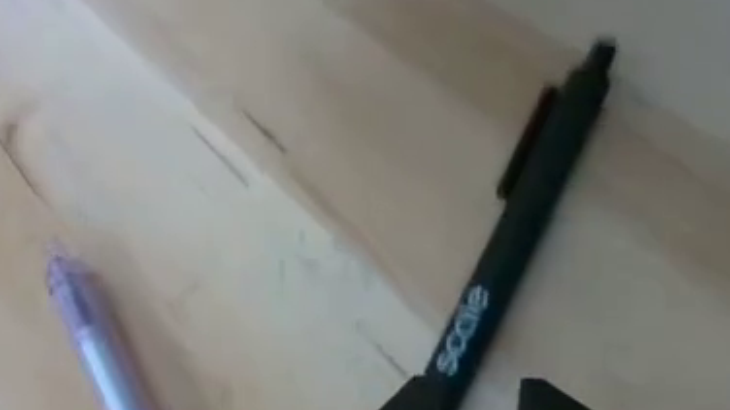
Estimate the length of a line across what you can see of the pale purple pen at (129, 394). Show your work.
True size: about 1.1 cm
Edges: (101, 409), (146, 386)
Size in the image = sqrt((146 - 101)^2 + (409 - 386)^2) = 51 px
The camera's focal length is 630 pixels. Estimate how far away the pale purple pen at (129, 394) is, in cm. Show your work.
Depth = focal length * true size / size in the image = 630 * 1.1 / 51 = 13.6 cm
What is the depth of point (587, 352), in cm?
13.2
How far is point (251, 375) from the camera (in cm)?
14.3
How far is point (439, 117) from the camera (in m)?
0.155
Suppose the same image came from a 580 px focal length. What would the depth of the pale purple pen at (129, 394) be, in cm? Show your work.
Depth = focal length * true size / size in the image = 580 * 1.1 / 51 = 12.5 cm
